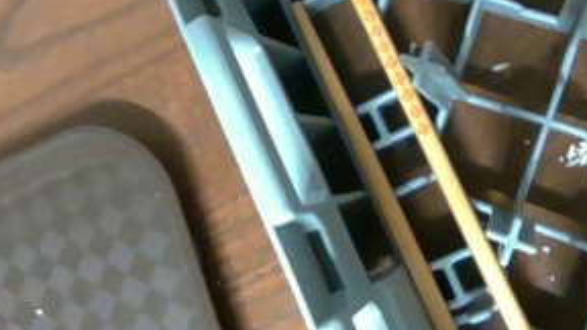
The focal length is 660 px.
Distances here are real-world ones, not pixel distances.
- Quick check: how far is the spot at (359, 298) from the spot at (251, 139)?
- around 5.9 cm
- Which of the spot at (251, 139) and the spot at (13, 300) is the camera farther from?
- the spot at (13, 300)
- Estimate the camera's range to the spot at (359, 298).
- around 20.3 cm
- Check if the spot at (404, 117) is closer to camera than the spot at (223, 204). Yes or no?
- yes
